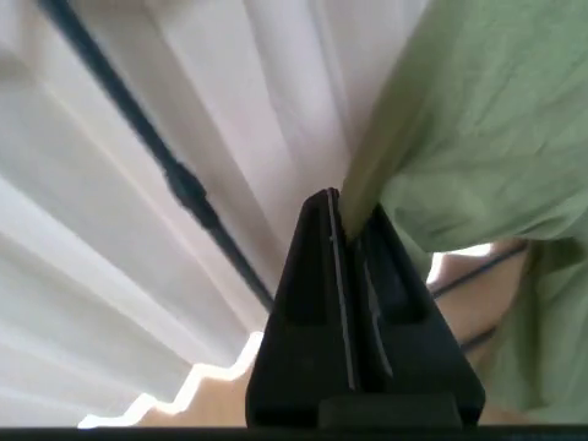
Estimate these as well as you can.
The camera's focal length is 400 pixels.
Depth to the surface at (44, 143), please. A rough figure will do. Approximately 55 cm
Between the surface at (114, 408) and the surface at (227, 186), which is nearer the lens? The surface at (227, 186)
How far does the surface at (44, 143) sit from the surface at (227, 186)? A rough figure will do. Approximately 28 cm
